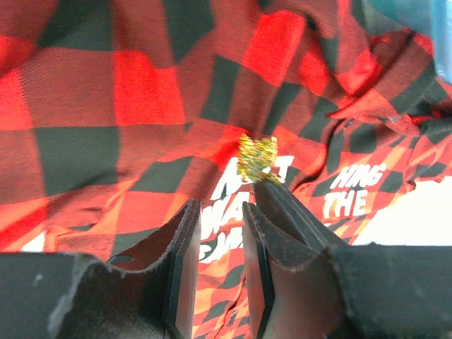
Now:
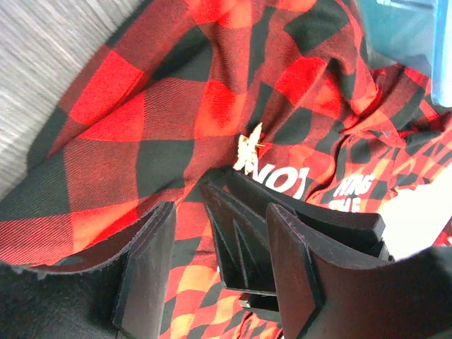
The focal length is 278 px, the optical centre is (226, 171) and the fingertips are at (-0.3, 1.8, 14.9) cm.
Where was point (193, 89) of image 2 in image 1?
[93, 61]
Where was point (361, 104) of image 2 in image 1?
[352, 81]
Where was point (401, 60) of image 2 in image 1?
[409, 23]
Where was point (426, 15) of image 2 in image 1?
out of view
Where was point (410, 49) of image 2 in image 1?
[419, 7]
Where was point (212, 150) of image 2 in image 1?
[152, 140]
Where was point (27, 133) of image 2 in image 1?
out of view
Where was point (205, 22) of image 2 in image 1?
out of view
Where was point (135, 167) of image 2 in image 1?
[37, 159]
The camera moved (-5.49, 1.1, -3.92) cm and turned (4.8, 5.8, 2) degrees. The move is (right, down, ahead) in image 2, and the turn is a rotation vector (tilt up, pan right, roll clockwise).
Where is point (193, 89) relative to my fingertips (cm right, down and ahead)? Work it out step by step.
In image 1: (93, 61)
Lens distortion: small
Corrected for the turn = (93, 61) rotated by (-4.8, -5.8, -2) degrees = (58, 87)
Disparity in x = 58 − 193 = -135 px
Pixels from centre = 58 − 226 = -168 px
Depth = (focal length × move right − pixels from centre × move ahead) ÷ disparity = (278 × (-5.49) − (-168) × (-3.92)) ÷ (-135) = (-1526.22 − 658.56) ÷ (-135) = -2184.78 ÷ (-135) = 16.2 cm
Right of the camera = (x − centre x) × depth ÷ focal length = (193 − 226) × 16.2 ÷ 278 = -1.9 cm
Down from the camera = (y − centre y) × depth ÷ focal length = (89 − 171) × 16.2 ÷ 278 = -4.8 cm
From the fingertips = (right, down, depth) − fingertips = (-1.9, -4.8, 16.2) − (-0.3, 1.8, 14.9) = (-1.6, -6.6, 1.3) cm
Between the fingers? no
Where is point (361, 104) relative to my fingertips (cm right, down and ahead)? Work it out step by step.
In image 1: (352, 81)
Lens distortion: small
Corrected for the turn = (352, 81) rotated by (-4.8, -5.8, -2) degrees = (314, 105)
Disparity in x = 314 − 361 = -47 px
Pixels from centre = 314 − 226 = 88 px
Depth = (focal length × move right − pixels from centre × move ahead) ÷ disparity = (278 × (-5.49) − 88 × (-3.92)) ÷ (-47) = (-1526.22 − (-344.96)) ÷ (-47) = -1181.26 ÷ (-47) = 25.1 cm
Right of the camera = (x − centre x) × depth ÷ focal length = (361 − 226) × 25.1 ÷ 278 = 12.2 cm
Down from the camera = (y − centre y) × depth ÷ focal length = (104 − 171) × 25.1 ÷ 278 = -6.0 cm
From the fingertips = (right, down, depth) − fingertips = (12.2, -6.0, 25.1) − (-0.3, 1.8, 14.9) = (12.5, -7.8, 10.2) cm
Between the fingers? no
